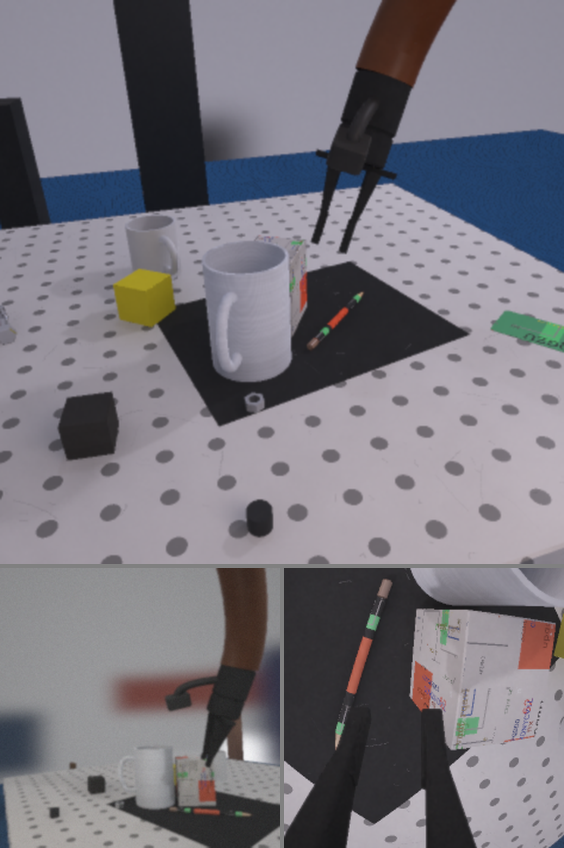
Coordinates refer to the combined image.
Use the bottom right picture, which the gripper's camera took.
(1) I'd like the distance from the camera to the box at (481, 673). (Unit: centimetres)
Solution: 11.9 cm.
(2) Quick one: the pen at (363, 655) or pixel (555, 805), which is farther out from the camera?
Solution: The farther one is pixel (555, 805).
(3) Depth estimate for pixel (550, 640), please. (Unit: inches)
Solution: Approximately 4.9 in.
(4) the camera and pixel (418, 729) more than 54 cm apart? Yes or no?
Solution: no
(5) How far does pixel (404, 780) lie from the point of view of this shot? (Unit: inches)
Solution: It's 9.5 in away.
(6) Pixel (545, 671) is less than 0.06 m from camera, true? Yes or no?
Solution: no
